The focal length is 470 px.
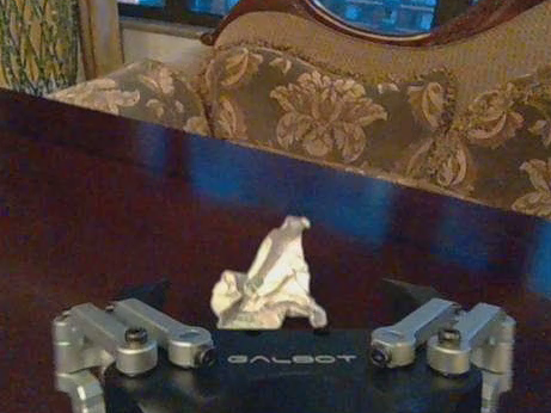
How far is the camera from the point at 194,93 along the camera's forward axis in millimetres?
1300

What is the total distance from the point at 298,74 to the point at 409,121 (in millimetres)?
319

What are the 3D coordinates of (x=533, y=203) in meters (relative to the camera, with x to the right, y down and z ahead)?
(0.576, -0.008, 1.069)

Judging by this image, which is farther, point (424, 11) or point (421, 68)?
point (424, 11)

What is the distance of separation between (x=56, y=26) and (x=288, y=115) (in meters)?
1.025

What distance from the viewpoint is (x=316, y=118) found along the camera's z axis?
124.7 cm

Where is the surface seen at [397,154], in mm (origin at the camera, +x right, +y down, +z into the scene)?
(314, -136, 1218)

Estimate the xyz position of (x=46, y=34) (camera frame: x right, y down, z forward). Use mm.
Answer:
(-849, -640, 1650)

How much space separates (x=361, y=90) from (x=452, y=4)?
1018 millimetres

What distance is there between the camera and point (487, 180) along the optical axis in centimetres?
110.9

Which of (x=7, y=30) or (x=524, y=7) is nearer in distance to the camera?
(x=524, y=7)

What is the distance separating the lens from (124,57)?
8.373 ft

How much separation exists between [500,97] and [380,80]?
304 mm

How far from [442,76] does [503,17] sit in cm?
23.2

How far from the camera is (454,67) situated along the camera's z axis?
1.277 metres

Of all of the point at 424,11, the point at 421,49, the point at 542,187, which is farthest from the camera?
the point at 424,11

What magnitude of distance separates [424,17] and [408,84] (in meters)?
0.993

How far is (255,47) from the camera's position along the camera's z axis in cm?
129.2

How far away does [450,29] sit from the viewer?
1.294 m

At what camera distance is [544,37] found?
3.880ft

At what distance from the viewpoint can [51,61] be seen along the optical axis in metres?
1.710

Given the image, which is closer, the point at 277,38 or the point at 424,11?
the point at 277,38

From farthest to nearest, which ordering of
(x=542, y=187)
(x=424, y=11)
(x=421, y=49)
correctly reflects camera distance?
(x=424, y=11), (x=421, y=49), (x=542, y=187)
